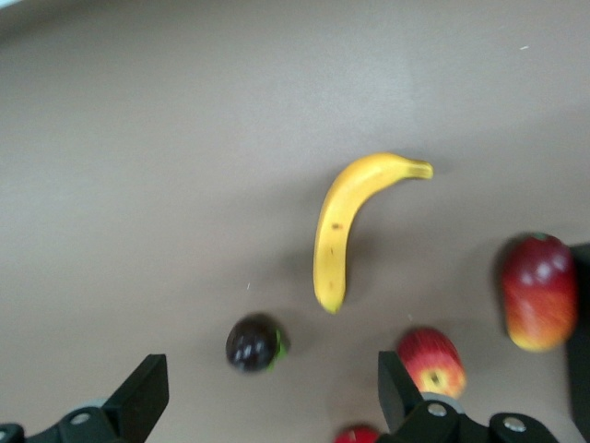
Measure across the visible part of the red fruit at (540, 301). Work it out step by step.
Actual size ~ 11.6 cm
Endpoints: (533, 235), (546, 350)
Size in pixels = sqrt((546 - 533)**2 + (350 - 235)**2) = 116 px
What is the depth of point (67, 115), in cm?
40.9
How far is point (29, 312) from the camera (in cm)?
48.1
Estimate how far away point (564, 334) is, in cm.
34.2
